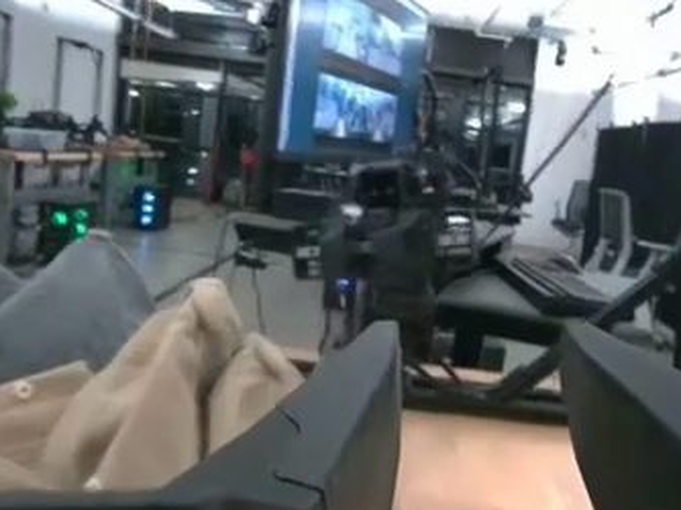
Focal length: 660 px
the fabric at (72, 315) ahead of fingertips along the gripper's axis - 21.9 cm.
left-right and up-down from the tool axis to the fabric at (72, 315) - 19.3 cm left / 11.0 cm down.
